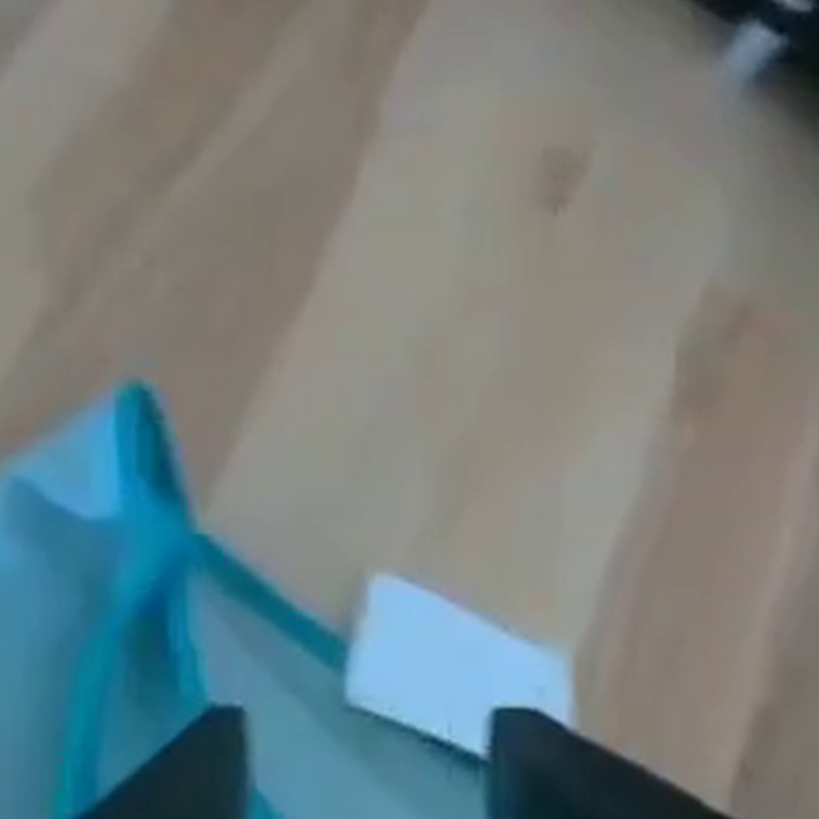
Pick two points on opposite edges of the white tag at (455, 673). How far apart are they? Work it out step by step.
Physical size: about 5.0 cm
Opposite edges: (355, 633), (571, 720)
Apparent size = sqrt((571 - 355)^2 + (720 - 633)^2) = 233 px
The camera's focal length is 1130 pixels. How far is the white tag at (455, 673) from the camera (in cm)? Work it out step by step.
Distance = focal length * physical size / apparent size = 1130 * 5.0 / 233 = 24.2 cm
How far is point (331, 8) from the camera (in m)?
0.295
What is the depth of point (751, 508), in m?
0.275
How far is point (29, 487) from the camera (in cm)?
22.2
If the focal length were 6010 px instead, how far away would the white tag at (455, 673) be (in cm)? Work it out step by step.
Distance = focal length * physical size / apparent size = 6010 * 5.0 / 233 = 129.0 cm
